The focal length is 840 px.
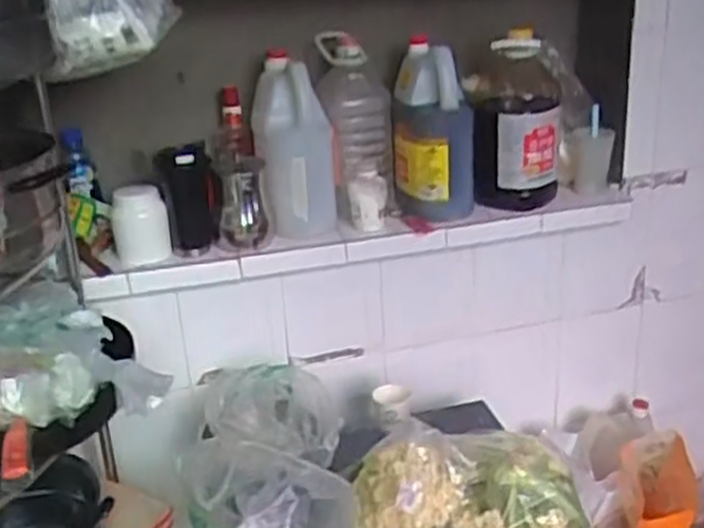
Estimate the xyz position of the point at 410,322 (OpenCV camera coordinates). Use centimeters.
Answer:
(11.7, 11.8, 170.7)

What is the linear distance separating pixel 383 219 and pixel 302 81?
0.29m

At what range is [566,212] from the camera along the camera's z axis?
1688 millimetres

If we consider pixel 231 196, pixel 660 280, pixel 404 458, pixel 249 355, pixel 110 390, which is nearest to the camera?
pixel 110 390

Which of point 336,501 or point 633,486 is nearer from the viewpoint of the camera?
point 336,501

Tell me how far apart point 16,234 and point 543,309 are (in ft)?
3.62

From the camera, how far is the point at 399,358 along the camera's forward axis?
5.746 ft

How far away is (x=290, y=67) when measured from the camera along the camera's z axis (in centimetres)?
152.7

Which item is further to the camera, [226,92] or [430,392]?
[430,392]

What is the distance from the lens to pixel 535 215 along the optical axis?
5.413 ft

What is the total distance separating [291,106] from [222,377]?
1.845 ft

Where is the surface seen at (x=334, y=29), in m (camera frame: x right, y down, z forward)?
(-0.034, -0.440, 1.580)

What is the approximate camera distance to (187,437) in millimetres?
1741

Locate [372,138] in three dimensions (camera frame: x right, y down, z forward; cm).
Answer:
(3.8, -23.6, 159.6)

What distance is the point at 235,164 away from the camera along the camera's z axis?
1499 millimetres

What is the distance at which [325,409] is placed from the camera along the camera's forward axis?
62.88 inches

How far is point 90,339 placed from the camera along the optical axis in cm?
129.2

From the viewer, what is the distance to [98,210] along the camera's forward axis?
1.73 m

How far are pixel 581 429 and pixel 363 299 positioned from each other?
620 millimetres

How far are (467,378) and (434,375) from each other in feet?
0.26

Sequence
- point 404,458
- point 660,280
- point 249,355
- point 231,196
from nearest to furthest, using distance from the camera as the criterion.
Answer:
point 404,458
point 231,196
point 249,355
point 660,280

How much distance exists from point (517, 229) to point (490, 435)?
0.45m

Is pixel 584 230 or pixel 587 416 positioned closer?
pixel 584 230
